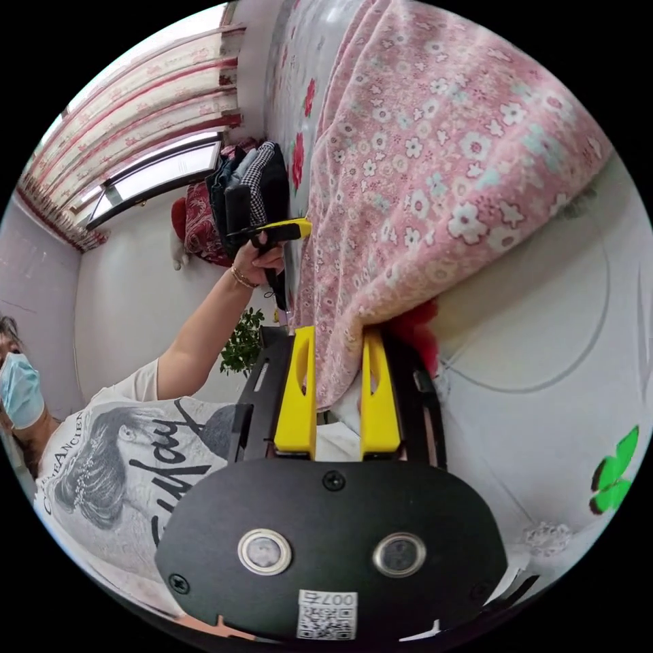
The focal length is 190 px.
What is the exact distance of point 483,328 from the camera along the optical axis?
0.190ft

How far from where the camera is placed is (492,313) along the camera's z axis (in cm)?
5.3

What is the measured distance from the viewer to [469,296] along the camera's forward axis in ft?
0.20

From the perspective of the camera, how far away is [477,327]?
0.06 meters

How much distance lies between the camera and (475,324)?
6.1 cm

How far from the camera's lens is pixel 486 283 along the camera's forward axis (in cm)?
5.3

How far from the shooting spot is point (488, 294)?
5.3 cm
